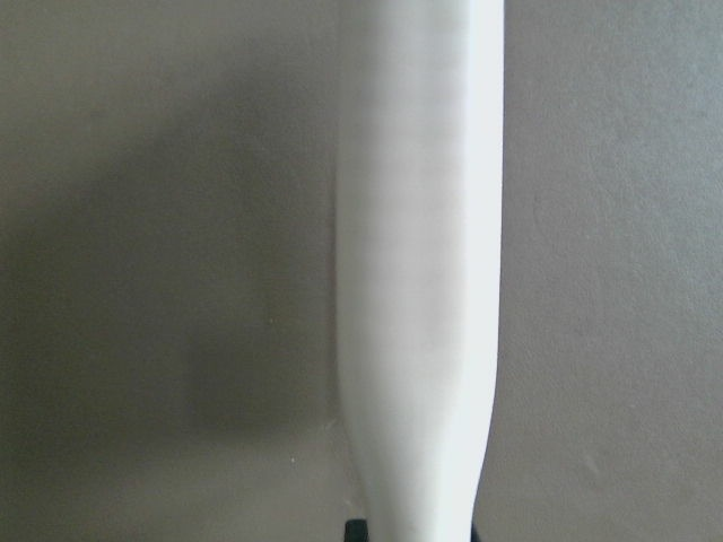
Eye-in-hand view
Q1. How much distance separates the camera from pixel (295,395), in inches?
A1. Somewhere near 7.8 in.

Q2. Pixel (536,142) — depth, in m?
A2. Depth: 0.196 m.

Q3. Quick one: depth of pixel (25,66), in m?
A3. Roughly 0.199 m.

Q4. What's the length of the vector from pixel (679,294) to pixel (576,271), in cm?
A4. About 3.9 cm.

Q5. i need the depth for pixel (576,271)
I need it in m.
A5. The depth is 0.196 m.

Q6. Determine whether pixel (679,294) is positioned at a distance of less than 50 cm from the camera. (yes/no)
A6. Yes.

